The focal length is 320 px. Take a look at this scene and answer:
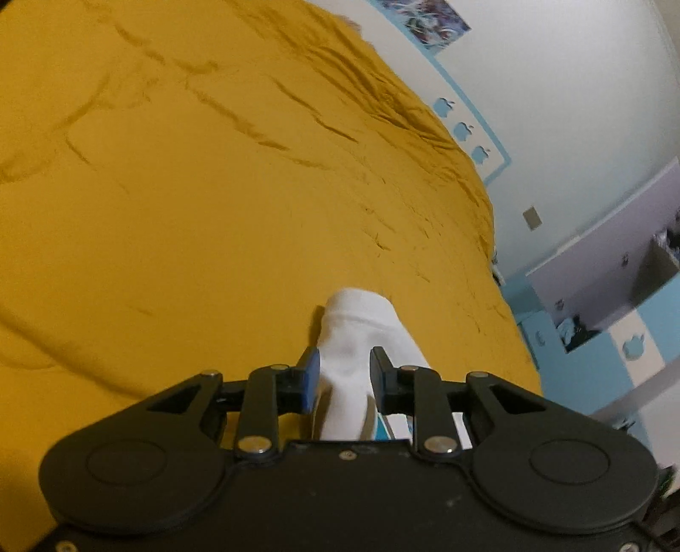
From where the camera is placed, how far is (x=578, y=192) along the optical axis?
5.529 ft

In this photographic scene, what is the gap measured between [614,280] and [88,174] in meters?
2.427

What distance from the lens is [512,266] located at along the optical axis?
211.8cm

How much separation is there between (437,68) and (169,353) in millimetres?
1763

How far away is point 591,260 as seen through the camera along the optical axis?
1546 mm

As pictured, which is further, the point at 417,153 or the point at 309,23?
the point at 417,153

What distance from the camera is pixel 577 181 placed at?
1.640 m

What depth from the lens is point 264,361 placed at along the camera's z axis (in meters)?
0.204

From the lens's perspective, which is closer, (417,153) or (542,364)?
(417,153)

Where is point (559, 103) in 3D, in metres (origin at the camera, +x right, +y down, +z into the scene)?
(1.251, -1.048, 1.368)

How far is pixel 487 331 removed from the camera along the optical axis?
26.85 inches

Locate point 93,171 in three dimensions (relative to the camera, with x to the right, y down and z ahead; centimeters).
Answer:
(-18.0, -7.6, 16.0)

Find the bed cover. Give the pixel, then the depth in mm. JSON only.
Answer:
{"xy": [212, 212], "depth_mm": 242}

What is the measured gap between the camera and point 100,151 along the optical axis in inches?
6.79

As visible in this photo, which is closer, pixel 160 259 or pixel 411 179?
pixel 160 259

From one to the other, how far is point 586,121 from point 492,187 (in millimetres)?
820

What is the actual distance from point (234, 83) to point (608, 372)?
6.391 ft

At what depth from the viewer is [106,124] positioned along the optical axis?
0.187m
